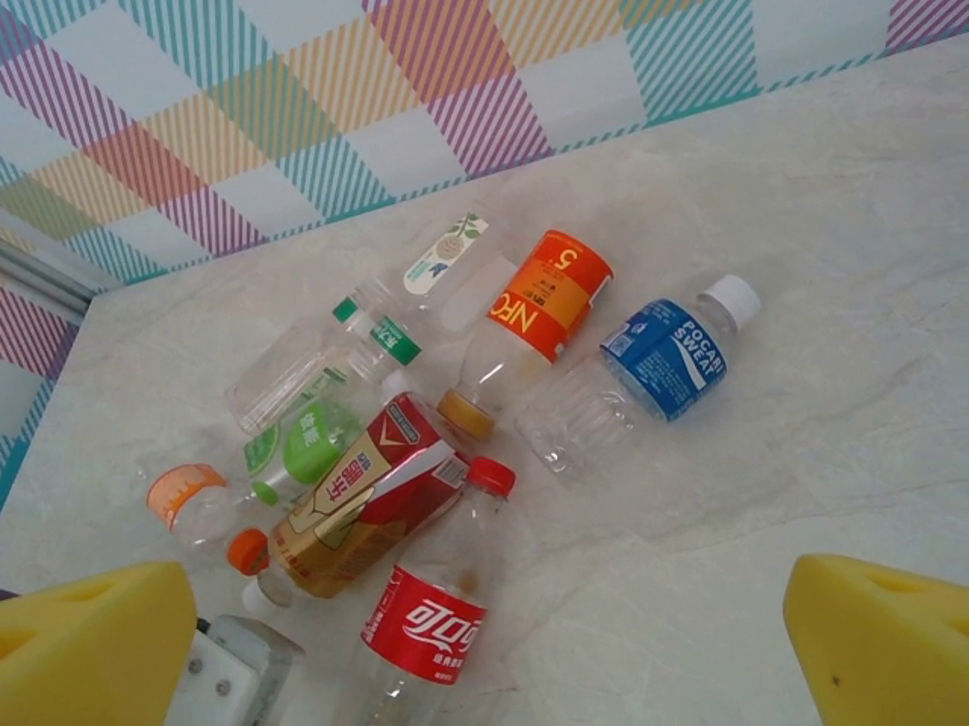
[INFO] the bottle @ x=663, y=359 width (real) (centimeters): 5.9
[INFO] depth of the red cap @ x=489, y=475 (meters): 0.366
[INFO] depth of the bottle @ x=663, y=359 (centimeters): 33.3
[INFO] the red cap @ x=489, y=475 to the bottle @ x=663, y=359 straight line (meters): 0.125
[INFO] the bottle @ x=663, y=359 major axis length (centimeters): 16.5
